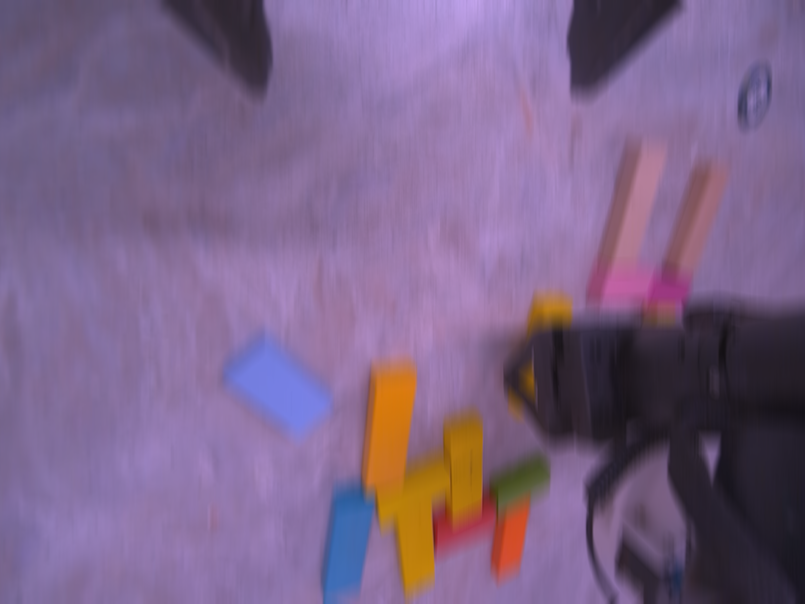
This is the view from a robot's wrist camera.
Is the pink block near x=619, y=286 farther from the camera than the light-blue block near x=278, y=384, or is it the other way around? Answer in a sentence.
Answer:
The pink block is further away.
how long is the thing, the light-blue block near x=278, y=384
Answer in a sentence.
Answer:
That's around 62 millimeters.
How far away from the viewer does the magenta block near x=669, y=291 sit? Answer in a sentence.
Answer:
It's roughly 346 millimeters from the lens.
